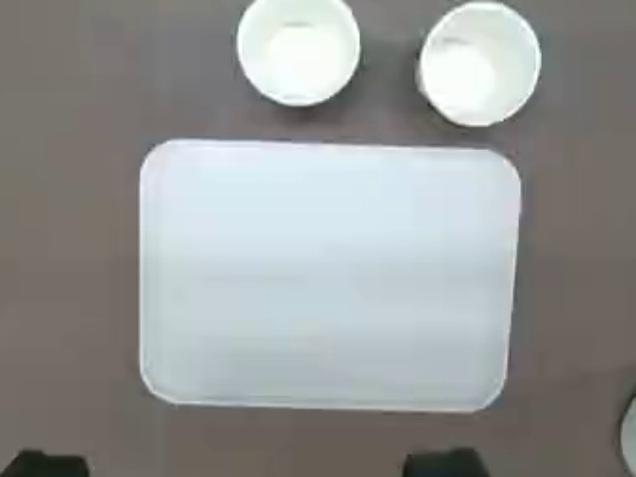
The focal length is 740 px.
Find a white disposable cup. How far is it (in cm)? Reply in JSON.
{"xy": [298, 33], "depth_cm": 54.1}
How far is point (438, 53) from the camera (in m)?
0.573
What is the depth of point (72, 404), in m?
0.623
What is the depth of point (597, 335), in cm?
61.5
